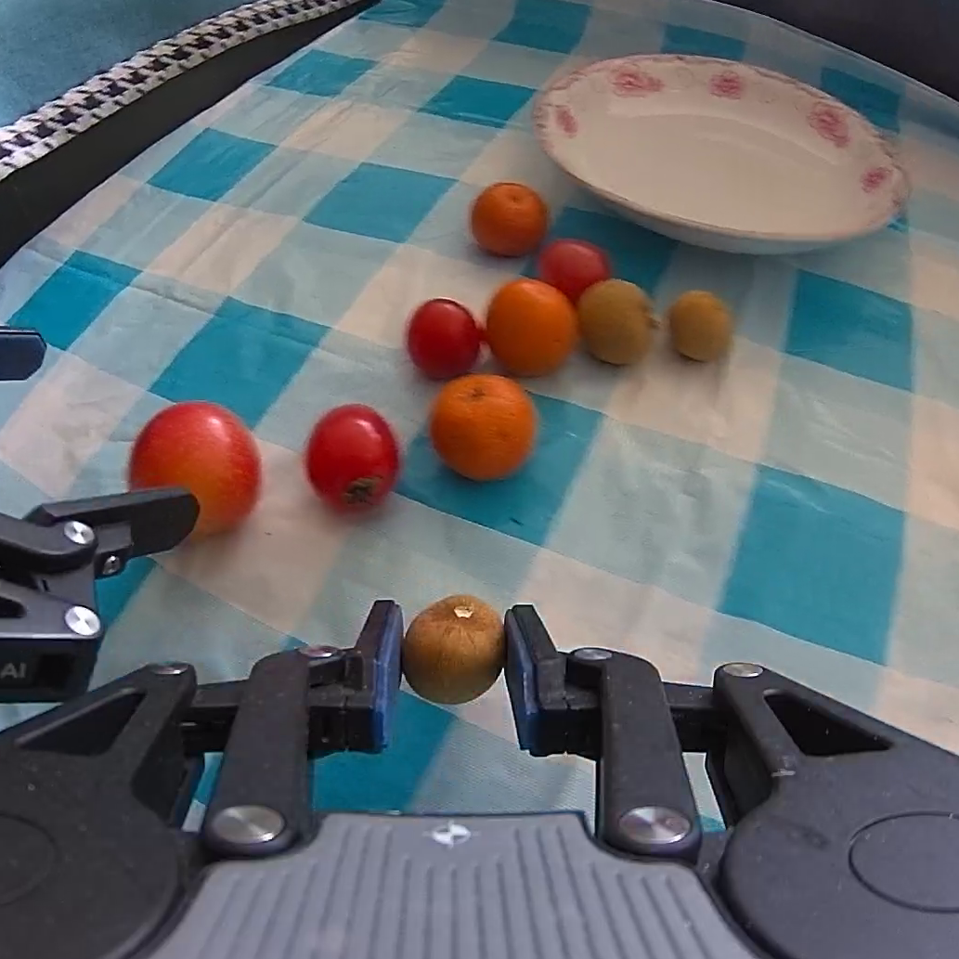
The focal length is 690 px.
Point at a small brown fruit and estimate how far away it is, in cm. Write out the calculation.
Position in the image: (453, 650)
Edge pixels: (453, 595), (453, 705)
Span in the image = 705 - 595 = 110 px
Real span: about 2.2 cm
Distance from the camera = focal length * real span / span in the image = 690 * 2.2 / 110 = 13.8 cm
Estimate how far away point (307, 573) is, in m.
0.212
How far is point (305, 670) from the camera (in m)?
0.095
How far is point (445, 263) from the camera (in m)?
0.291
